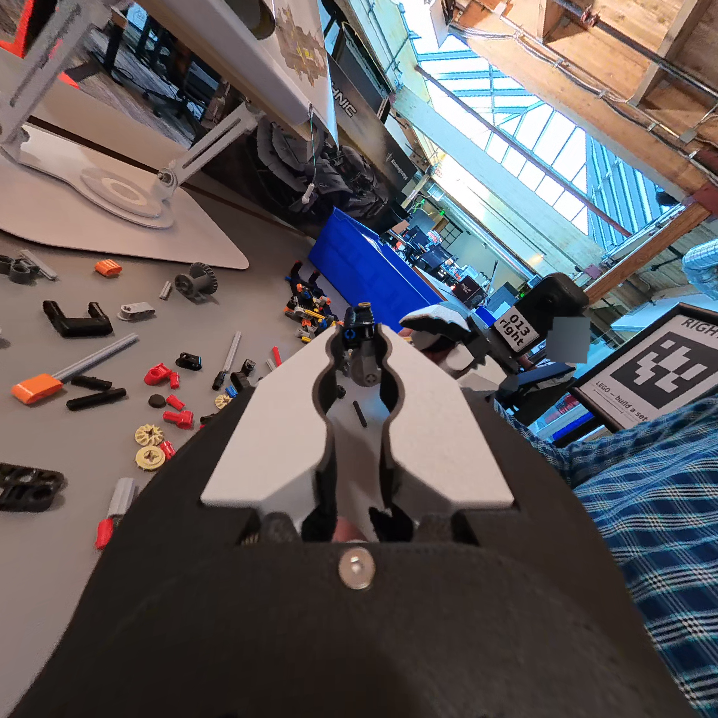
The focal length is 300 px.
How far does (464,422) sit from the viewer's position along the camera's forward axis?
0.082 metres

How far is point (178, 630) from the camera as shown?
1.68 inches

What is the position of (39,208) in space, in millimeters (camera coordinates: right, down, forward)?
(-226, -106, 213)

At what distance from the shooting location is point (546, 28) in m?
3.225

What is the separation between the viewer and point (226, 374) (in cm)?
22.9

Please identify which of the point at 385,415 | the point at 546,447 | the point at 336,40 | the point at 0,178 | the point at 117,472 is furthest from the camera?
the point at 336,40

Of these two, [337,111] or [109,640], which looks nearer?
[109,640]

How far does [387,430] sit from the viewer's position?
79mm

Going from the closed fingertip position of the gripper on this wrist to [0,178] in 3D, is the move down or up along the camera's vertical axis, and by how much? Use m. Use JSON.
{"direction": "up", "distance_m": 0.109}

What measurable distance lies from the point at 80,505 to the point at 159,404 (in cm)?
6.0

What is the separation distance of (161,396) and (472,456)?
0.582 ft

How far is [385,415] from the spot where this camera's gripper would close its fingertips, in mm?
220

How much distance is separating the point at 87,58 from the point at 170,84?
123.9 cm

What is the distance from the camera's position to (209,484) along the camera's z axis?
0.066 m

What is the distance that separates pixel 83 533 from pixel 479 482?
15.2 cm

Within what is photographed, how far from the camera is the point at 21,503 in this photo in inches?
4.31

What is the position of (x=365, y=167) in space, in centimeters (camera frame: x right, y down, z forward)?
(1.3, -40.0, 63.1)

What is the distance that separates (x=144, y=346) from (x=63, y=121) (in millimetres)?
327

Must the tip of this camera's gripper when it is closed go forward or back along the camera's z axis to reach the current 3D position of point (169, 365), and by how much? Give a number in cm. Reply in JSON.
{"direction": "forward", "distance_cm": 4.9}

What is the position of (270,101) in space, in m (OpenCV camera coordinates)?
(-0.080, -0.234, 0.273)

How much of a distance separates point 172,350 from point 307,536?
0.152 meters

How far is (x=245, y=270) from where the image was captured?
0.366 meters

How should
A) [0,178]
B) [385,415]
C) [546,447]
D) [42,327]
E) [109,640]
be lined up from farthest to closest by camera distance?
[546,447]
[385,415]
[0,178]
[42,327]
[109,640]

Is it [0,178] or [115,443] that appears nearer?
[115,443]

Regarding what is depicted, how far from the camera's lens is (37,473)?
0.391 feet

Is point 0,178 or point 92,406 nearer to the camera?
point 92,406

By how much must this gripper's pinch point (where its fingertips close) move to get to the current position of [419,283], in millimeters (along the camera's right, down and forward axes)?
(136, -155, 525)
